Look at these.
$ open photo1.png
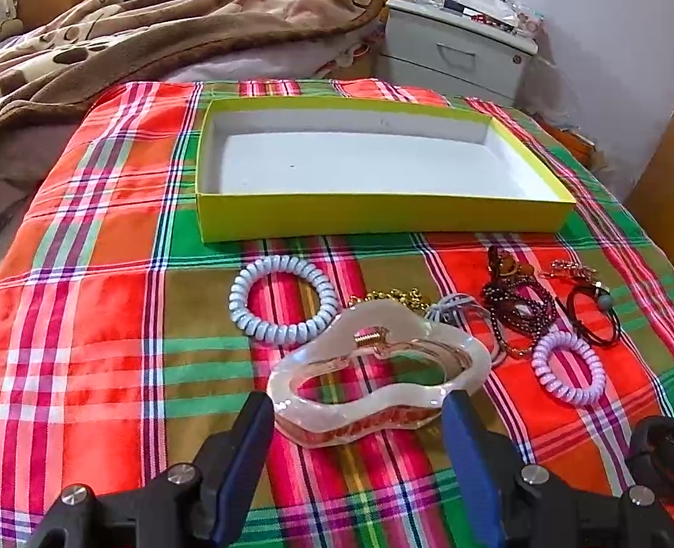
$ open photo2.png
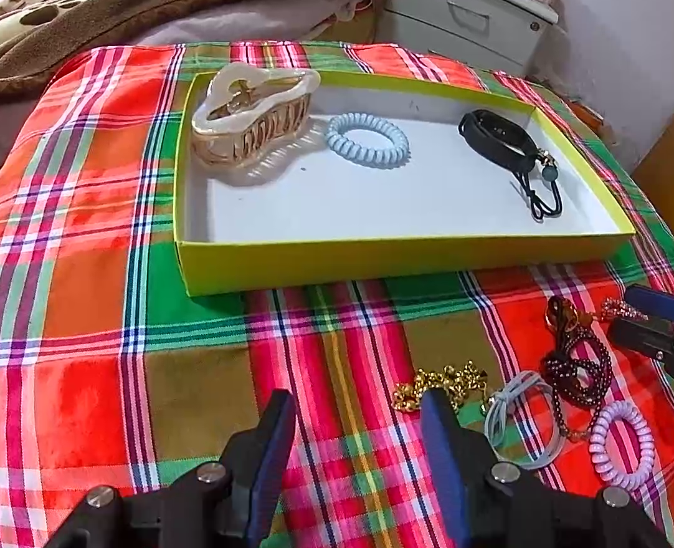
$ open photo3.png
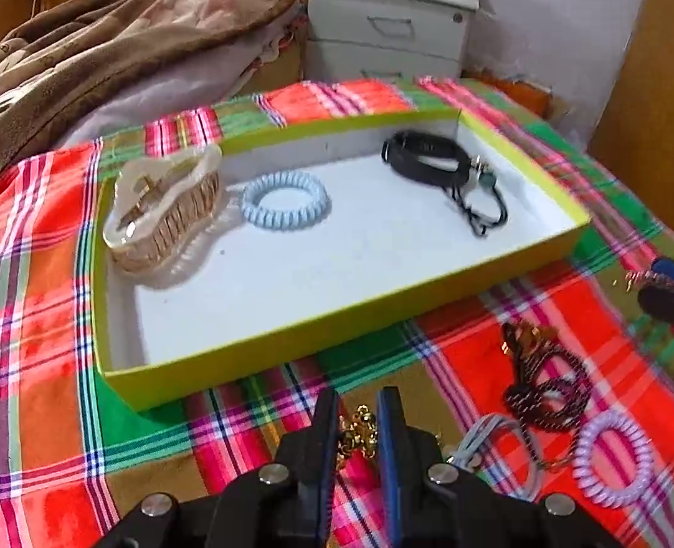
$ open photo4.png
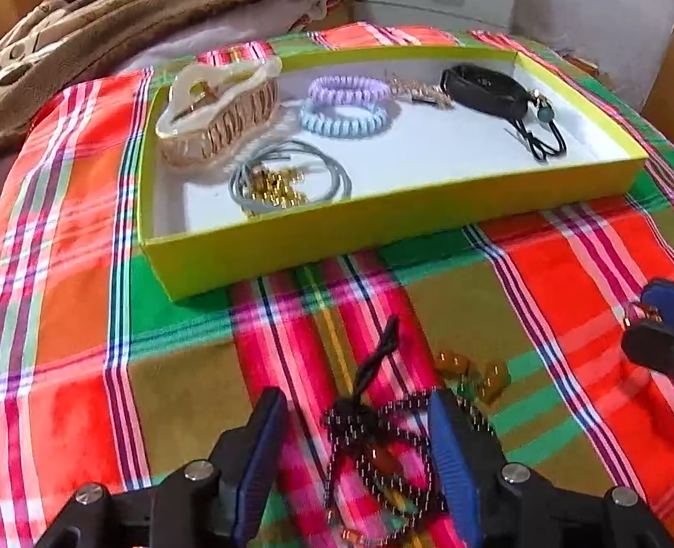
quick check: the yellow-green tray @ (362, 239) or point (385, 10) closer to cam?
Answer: The yellow-green tray @ (362, 239) is closest.
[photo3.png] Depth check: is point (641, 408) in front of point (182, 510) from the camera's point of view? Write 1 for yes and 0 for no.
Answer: 0
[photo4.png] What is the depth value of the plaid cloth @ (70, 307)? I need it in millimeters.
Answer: About 143 mm from the camera.
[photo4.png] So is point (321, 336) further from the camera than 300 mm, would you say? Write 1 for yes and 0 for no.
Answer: 0
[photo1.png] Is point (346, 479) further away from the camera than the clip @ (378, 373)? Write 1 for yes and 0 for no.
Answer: 0
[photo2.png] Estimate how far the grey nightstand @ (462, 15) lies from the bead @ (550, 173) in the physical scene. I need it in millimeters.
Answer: Around 722 mm, point to point.
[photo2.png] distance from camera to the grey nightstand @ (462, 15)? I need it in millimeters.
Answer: It's about 720 mm away.
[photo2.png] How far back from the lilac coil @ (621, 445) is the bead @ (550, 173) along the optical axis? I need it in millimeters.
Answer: Roughly 106 mm farther from the camera.
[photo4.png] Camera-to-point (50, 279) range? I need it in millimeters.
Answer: Approximately 152 mm.
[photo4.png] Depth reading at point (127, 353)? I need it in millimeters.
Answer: It's 130 mm away.
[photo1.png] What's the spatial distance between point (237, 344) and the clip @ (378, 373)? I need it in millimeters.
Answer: The distance is about 68 mm.
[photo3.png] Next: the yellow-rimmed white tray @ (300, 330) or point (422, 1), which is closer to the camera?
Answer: It's the yellow-rimmed white tray @ (300, 330).
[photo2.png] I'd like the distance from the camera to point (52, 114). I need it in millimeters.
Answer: The depth is 218 mm.
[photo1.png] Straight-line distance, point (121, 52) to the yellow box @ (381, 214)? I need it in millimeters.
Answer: Just about 518 mm.
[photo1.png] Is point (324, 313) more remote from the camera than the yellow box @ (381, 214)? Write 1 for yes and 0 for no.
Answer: 0
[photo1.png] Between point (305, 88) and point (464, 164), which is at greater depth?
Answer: The more distant is point (305, 88).
